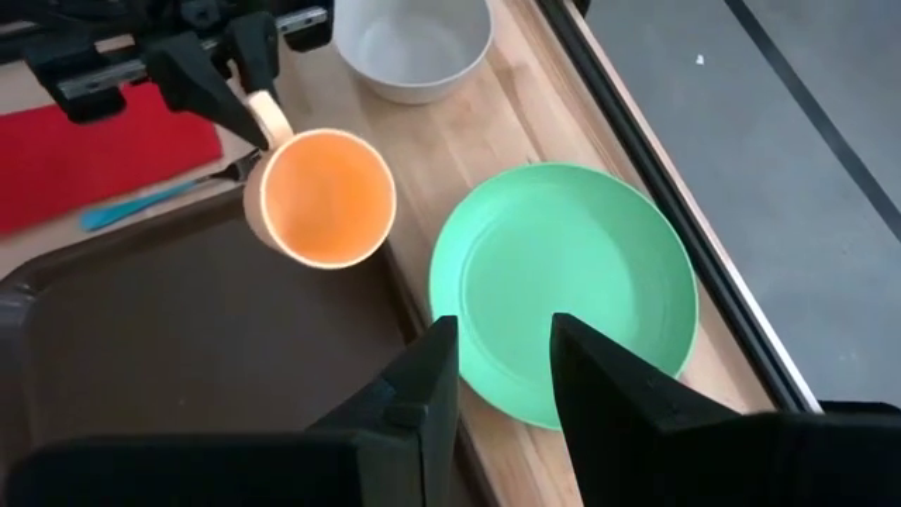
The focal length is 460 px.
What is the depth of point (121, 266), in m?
0.43
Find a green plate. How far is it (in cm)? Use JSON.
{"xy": [558, 244], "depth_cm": 46.7}
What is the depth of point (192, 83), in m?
0.27
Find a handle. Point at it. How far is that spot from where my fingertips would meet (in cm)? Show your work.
Where the fingertips would meet: pixel (502, 331), depth ~ 10.9 cm
Handle: pixel (263, 107), depth ~ 27.6 cm
Forward = object depth - fingertip depth = 27.6 - 10.9 = 16.7 cm
Right of the fingertips ~ -12.9 cm
Down from the fingertips ~ -10.8 cm
Distance = sqrt(forward**2 + right**2 + down**2) = sqrt(16.7**2 + (-12.9)**2 + (-10.8)**2) = 23.7 cm
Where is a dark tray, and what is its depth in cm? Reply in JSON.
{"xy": [176, 333], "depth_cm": 41.4}
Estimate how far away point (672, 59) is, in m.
1.70
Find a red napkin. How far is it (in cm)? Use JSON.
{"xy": [73, 164], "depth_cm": 45.3}
